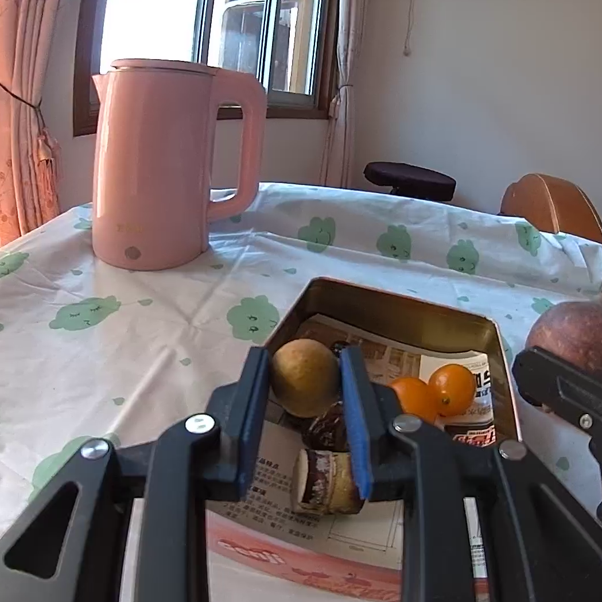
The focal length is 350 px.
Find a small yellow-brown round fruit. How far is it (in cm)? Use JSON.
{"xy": [306, 369], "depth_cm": 11.1}
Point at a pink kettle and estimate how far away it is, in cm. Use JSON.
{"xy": [159, 107], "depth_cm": 28.8}
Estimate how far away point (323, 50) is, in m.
2.03
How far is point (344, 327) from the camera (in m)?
0.28
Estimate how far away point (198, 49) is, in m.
1.20
